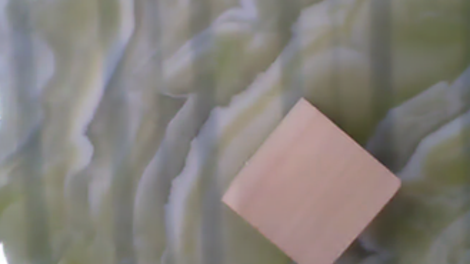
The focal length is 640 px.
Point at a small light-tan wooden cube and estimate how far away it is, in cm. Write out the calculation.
Location: (310, 189)
Opposite edges: (268, 239), (353, 140)
Size in the image = √((353 − 268)² + (239 − 140)²) = 130 px
Actual size ≈ 5.0 cm
Depth = focal length × actual size ÷ size in the image = 640 × 5.0 ÷ 130 = 24.6 cm
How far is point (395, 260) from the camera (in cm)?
29.5
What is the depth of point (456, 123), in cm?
28.7
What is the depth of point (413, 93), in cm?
28.7
